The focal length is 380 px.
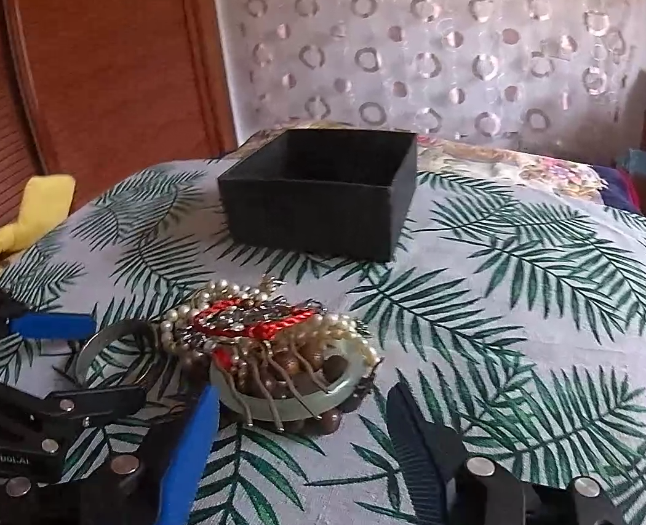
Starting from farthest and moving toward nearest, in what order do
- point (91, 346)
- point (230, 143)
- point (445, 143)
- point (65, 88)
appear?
point (230, 143)
point (445, 143)
point (65, 88)
point (91, 346)

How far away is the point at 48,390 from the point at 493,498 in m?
0.240

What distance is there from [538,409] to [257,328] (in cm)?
14.0

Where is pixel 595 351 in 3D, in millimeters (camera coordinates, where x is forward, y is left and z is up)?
(172, -158, -46)

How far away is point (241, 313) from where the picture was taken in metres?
0.188

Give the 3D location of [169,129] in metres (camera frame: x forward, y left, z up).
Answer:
(1.152, 0.508, 0.459)

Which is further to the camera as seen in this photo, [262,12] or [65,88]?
[262,12]

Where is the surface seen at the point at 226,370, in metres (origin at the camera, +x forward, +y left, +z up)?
(0.159, 0.043, -0.047)

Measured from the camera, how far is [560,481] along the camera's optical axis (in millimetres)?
119

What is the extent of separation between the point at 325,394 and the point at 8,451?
0.130 meters

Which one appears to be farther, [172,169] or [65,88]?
[65,88]

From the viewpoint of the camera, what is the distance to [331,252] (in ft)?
0.865

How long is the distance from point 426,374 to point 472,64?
1995 mm

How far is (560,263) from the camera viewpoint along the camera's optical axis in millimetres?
240

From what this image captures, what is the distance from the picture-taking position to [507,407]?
0.506ft

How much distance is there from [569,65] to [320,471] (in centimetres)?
214.1

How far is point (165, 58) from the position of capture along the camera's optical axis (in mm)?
1057

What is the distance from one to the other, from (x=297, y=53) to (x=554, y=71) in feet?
4.645

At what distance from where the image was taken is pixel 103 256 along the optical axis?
304mm

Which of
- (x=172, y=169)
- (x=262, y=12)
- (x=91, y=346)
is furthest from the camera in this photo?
(x=262, y=12)

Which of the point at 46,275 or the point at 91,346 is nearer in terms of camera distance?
the point at 91,346

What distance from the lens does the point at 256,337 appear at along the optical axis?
16.5 centimetres

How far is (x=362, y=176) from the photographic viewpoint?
0.347 metres
